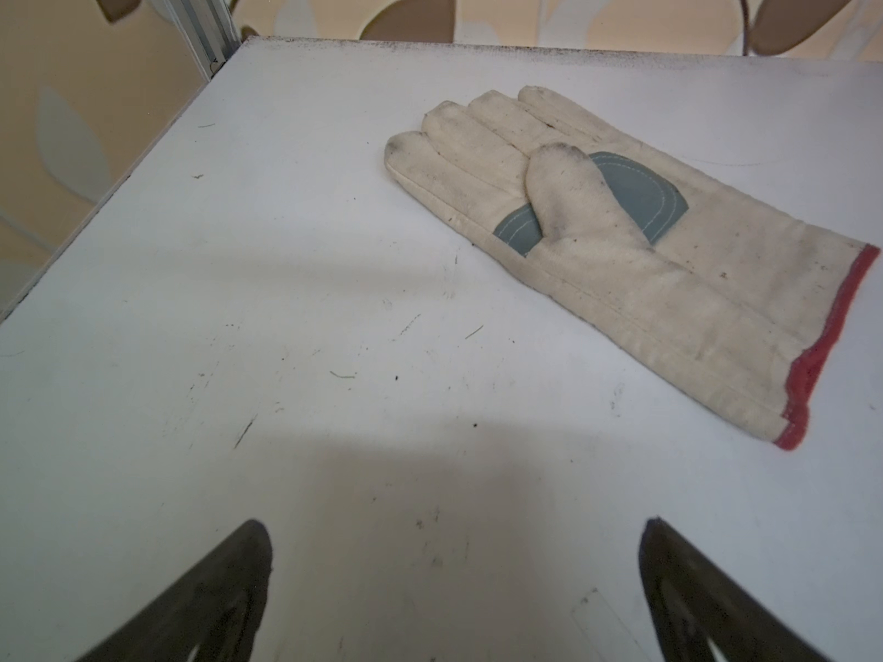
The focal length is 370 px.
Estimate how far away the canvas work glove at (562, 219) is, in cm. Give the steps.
True size ≈ 24.1 cm
Opposite edges: (393, 137), (829, 348)
Size in the image = sqrt((829 - 393)^2 + (348 - 137)^2) = 484 px
Depth = focal length * true size / size in the image = 370 * 24.1 / 484 = 18.4 cm
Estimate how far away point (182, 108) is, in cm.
36.5
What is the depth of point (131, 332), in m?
0.18
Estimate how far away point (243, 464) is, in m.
0.15
